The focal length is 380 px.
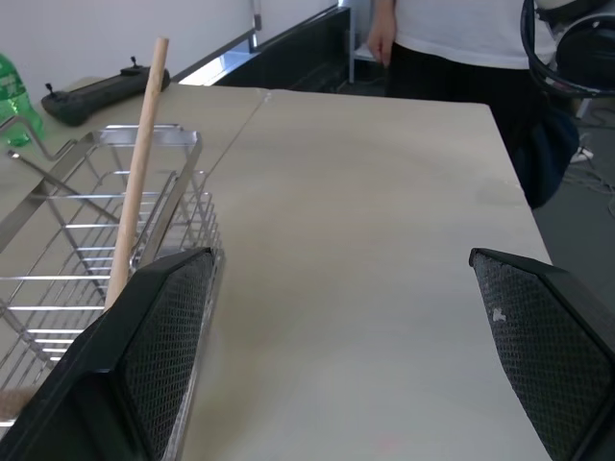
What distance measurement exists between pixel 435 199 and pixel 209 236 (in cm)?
25.8

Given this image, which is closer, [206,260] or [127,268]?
[206,260]

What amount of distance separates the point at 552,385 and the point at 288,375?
22.3 centimetres

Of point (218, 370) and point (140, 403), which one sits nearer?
point (140, 403)

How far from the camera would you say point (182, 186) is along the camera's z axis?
22.8 cm

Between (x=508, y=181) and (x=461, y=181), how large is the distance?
0.192 feet

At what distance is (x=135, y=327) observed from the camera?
0.204 ft

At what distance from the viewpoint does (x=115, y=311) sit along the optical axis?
0.07 m

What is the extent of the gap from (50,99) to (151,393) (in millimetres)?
686

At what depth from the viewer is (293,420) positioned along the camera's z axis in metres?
0.25

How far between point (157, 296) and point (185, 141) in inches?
8.74

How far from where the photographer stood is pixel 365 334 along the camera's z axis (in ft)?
0.97

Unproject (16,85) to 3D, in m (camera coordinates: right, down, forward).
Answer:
(-0.395, -0.200, 0.511)

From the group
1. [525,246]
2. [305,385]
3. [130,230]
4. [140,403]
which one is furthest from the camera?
[525,246]

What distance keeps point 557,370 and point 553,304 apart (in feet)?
0.04

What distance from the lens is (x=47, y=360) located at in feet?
0.81

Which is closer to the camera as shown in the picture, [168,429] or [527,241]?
[168,429]

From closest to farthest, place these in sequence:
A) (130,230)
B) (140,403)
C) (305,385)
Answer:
1. (140,403)
2. (130,230)
3. (305,385)

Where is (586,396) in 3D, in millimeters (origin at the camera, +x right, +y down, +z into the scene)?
(45, 26, 61)

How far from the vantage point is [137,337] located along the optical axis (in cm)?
6.1

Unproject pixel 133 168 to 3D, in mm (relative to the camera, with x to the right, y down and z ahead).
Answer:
(-78, -29, 170)

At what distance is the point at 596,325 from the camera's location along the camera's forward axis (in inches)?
2.47

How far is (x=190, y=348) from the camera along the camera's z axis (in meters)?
0.08
